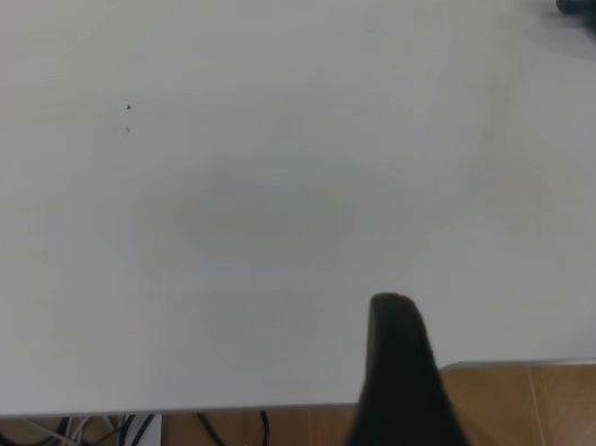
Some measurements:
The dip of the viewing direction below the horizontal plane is 67 degrees.
